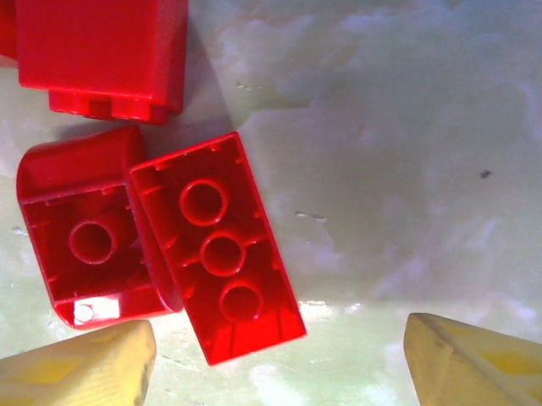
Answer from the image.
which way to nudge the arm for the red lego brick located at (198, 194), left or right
left

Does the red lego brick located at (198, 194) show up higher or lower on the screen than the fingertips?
higher

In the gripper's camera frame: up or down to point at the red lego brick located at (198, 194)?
up

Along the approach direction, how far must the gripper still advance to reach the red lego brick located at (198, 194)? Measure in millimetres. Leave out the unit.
19

